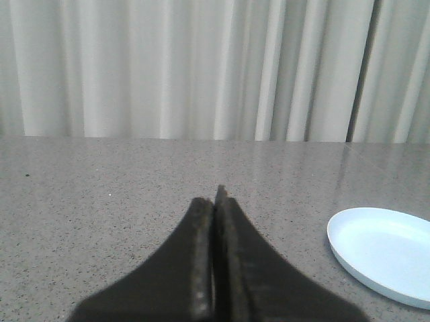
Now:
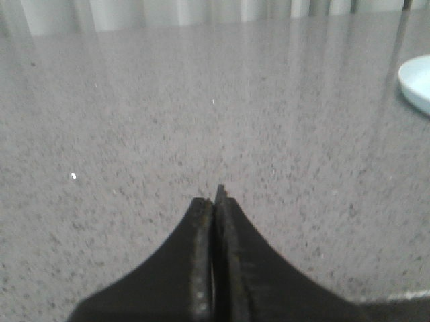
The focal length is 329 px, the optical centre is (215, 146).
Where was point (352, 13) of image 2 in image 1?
[305, 141]
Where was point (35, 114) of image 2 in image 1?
[29, 241]
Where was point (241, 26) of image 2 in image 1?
[213, 146]
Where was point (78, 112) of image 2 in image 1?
[68, 242]
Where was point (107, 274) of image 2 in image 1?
out of view
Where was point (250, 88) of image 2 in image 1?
hidden
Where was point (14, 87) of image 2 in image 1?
[10, 205]
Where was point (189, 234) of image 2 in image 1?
on the gripper
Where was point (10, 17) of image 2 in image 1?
[8, 121]
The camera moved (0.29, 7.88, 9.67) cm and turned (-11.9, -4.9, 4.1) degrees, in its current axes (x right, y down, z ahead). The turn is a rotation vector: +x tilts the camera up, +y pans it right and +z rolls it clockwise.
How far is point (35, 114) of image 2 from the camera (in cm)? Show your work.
In image 1: (29, 241)
Lens distortion: small
With the camera's turn undone = (29, 241) rotated by (11.9, 4.9, -4.1) degrees = (75, 179)
Disparity in y = 179 − 114 = 65 px
Pixels from centre = 179 − 146 = 33 px
Depth = (focal length × move down − pixels from centre × move ahead) / disparity = (329 × 7.88 − 33 × 9.67) / 65 = (2592.52 − 319.11) / 65 = 2273.41 / 65 = 35.0 cm
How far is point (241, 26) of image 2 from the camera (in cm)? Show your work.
In image 1: (213, 146)
Lens distortion: small
With the camera's turn undone = (213, 146) rotated by (11.9, 4.9, -4.1) degrees = (239, 76)
Disparity in y = 76 − 26 = 50 px
Pixels from centre = 76 − 146 = -70 px
Depth = (focal length × move down − pixels from centre × move ahead) / disparity = (329 × 7.88 − (-70) × 9.67) / 50 = (2592.52 − (-676.9)) / 50 = 3269.42 / 50 = 65.4 cm
